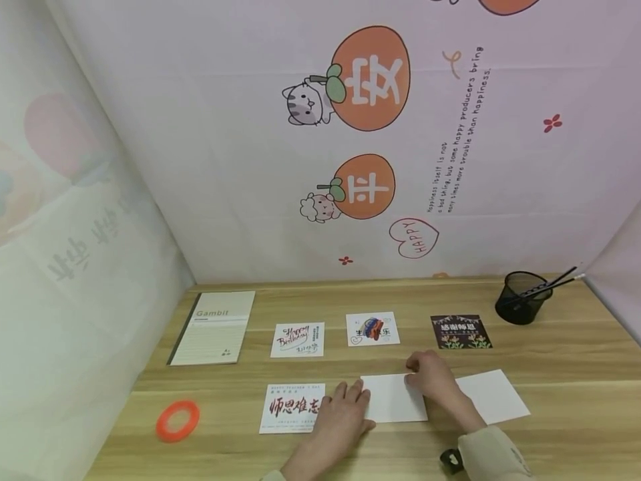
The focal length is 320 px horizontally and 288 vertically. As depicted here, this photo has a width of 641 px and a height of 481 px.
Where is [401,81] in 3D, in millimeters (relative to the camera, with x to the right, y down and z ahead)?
(124, -271, 479)

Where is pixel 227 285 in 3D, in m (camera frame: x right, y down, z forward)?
(-0.245, 0.132, 0.859)

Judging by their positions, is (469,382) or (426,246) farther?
(426,246)

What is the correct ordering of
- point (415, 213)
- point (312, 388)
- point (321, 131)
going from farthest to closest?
point (415, 213) > point (312, 388) > point (321, 131)

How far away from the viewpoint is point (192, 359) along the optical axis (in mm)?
672

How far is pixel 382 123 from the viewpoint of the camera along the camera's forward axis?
0.528 meters

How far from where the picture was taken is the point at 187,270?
2.743ft

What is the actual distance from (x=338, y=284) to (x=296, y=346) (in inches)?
8.51

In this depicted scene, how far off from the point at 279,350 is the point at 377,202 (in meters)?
0.403

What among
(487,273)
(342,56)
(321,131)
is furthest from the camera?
(487,273)

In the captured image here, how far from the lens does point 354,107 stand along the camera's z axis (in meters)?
0.515

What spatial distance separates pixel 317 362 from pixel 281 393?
0.302ft

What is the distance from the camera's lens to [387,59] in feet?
1.514

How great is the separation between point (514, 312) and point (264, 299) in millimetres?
585

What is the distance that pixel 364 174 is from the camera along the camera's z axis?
0.607 m

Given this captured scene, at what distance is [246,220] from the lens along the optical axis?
0.701 m

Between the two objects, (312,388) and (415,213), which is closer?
(312,388)

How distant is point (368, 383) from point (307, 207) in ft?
1.317

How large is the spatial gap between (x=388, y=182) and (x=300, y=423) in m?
0.509

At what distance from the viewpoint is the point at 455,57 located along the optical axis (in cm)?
45.3

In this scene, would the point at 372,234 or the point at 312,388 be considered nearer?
the point at 312,388

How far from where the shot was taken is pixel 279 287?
2.736ft

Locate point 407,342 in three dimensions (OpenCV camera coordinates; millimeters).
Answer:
(184, 239, 662)
